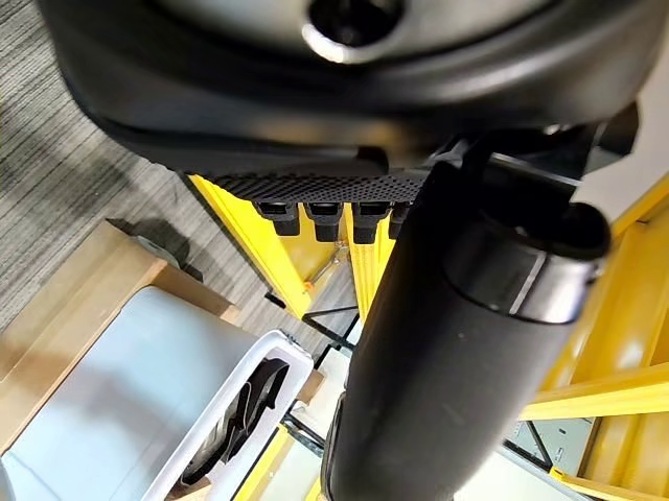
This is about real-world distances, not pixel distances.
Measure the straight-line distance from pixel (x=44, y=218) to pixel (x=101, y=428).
Approximately 41.3 cm.
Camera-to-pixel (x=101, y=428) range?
Depth: 58.9 cm.
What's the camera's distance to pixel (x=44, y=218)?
Its depth is about 59.9 cm.
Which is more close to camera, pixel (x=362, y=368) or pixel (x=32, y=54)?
Looks like pixel (x=362, y=368).
